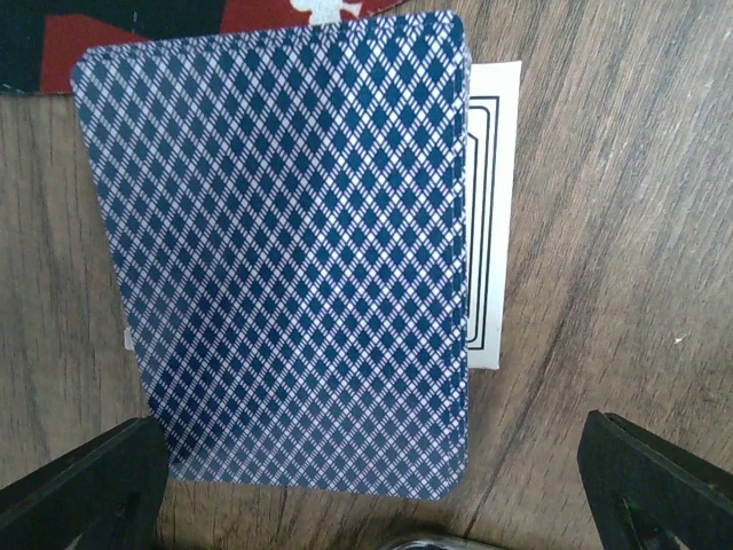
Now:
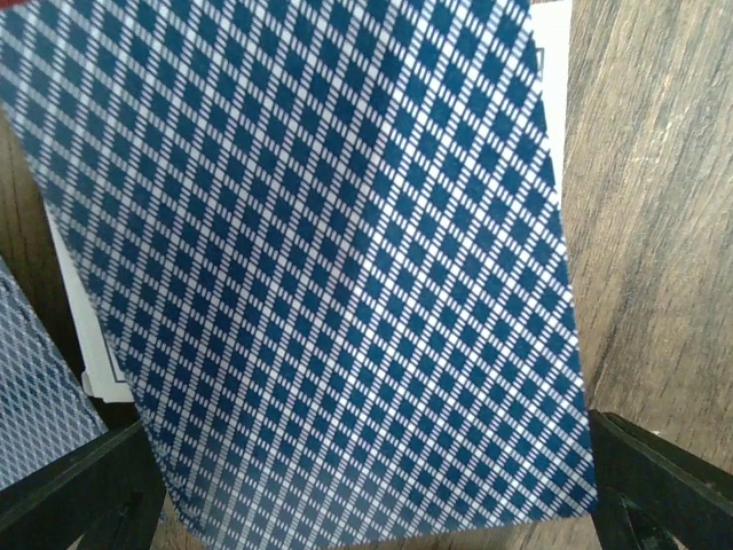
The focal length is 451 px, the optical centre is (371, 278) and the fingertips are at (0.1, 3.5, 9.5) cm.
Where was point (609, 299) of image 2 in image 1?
[558, 297]
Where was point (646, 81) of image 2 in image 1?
[592, 121]
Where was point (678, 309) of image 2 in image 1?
[615, 309]
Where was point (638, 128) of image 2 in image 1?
[585, 158]
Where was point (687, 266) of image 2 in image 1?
[623, 273]
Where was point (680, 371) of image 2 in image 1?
[616, 361]
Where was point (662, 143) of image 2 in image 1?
[604, 171]
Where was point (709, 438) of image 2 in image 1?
[639, 420]
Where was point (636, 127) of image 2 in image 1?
[583, 157]
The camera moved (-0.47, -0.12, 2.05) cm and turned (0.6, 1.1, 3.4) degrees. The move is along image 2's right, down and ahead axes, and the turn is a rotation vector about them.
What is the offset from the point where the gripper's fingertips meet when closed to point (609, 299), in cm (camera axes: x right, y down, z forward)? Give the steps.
In image 1: (558, 297)
Lens distortion: small
Without the rotation = (558, 297) rotated by (-0.6, -1.1, -3.4) degrees = (549, 291)
Parallax in x = 549 - 609 = -60 px
Pixels from centre = 549 - 371 = 178 px
Depth = (focal length * move right - pixels from centre * move ahead) / parallax = (451 * (-0.47) - 178 * 2.05) / (-60) = (-211.97 - 364.9) / (-60) = -576.87 / (-60) = 9.6 cm
Right of the camera = (x - centre x) * depth / focal length = (609 - 371) * 9.6 / 451 = 5.1 cm
Down from the camera = (y - centre y) * depth / focal length = (299 - 278) * 9.6 / 451 = 0.4 cm
From the fingertips = (right, down, depth) - fingertips = (5.1, 0.4, 9.6) - (0.1, 3.5, 9.5) = (5.0, -3.1, 0.1) cm
Between the fingers? no
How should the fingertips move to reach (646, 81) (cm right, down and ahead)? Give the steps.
In image 1: (592, 121)
Lens distortion: small
Without the rotation = (592, 121) rotated by (-0.6, -1.1, -3.4) degrees = (571, 115)
Parallax in x = 571 - 646 = -75 px
Pixels from centre = 571 - 371 = 200 px
Depth = (focal length * move right - pixels from centre * move ahead) / parallax = (451 * (-0.47) - 200 * 2.05) / (-75) = (-211.97 - 410) / (-75) = -621.97 / (-75) = 8.3 cm
Right of the camera = (x - centre x) * depth / focal length = (646 - 371) * 8.3 / 451 = 5.1 cm
Down from the camera = (y - centre y) * depth / focal length = (81 - 278) * 8.3 / 451 = -3.6 cm
From the fingertips = (right, down, depth) - fingertips = (5.1, -3.6, 8.3) - (0.1, 3.5, 9.5) = (5.0, -7.1, -1.2) cm
Between the fingers? no
